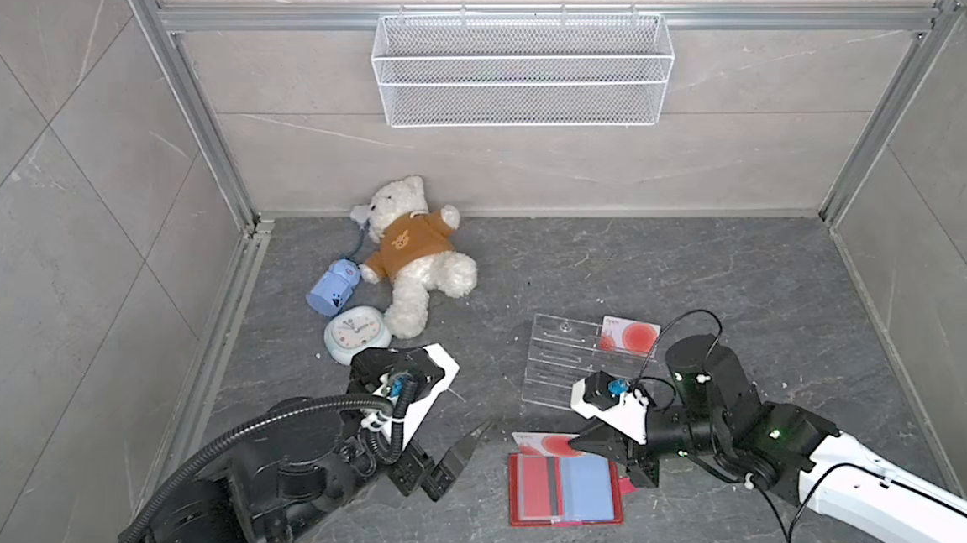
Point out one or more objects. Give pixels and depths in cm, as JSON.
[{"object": "pink white credit card", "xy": [617, 334], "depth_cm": 93.7}, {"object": "blue small bottle", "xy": [330, 294], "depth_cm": 104.6}, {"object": "white teddy bear orange shirt", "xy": [412, 247], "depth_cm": 107.2}, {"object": "white wire mesh basket", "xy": [470, 77], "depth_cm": 90.2}]
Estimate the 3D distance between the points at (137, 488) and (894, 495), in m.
0.981
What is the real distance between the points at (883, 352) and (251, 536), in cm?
106.2
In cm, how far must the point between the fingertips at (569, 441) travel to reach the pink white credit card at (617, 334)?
24.2
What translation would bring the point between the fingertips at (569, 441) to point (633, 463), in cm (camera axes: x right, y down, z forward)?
5.8, -0.3, -9.6
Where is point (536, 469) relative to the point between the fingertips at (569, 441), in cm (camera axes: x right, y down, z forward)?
-3.4, 8.6, 15.8
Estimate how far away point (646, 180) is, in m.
1.202
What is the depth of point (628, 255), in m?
1.172
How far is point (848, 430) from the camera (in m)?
0.947
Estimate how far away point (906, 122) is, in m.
1.060
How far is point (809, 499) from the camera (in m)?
0.547
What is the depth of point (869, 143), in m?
1.110
